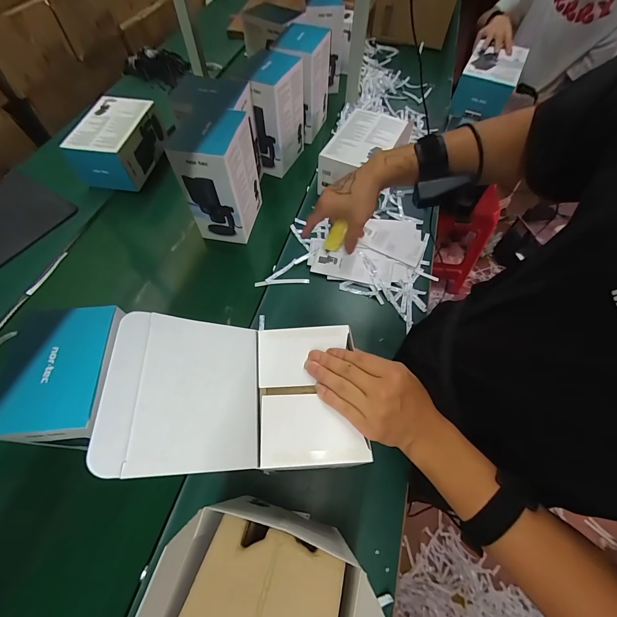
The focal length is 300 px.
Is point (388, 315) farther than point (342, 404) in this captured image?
Yes

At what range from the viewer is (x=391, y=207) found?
780 millimetres

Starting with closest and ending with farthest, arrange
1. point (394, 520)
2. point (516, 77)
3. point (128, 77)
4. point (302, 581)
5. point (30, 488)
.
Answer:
1. point (302, 581)
2. point (394, 520)
3. point (30, 488)
4. point (516, 77)
5. point (128, 77)

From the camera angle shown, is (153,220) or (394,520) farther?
(153,220)

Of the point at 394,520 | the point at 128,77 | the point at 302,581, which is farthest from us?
the point at 128,77

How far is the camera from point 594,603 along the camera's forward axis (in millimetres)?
215

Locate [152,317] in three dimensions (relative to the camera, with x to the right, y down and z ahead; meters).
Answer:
(-0.156, 0.009, 0.300)

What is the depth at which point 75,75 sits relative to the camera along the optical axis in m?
0.961

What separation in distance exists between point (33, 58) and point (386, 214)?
42.44 inches

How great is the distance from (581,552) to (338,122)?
1.083 meters

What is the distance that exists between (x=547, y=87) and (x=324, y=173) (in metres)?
1.030

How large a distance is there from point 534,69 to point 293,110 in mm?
990

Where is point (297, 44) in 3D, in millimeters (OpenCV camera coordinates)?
(-26, -655, 744)

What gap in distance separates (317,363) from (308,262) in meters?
0.401

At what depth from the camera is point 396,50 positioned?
1166 mm

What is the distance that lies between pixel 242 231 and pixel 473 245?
1.064 meters

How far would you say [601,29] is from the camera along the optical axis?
0.931 meters

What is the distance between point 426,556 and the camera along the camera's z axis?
40.55 inches

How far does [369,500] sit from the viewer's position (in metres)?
0.488

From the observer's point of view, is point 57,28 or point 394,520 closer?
point 394,520

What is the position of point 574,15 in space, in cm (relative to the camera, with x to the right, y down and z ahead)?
(82.8, -91.4, 93.5)

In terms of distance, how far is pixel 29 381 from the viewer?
1.088ft

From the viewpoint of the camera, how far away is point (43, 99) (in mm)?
902
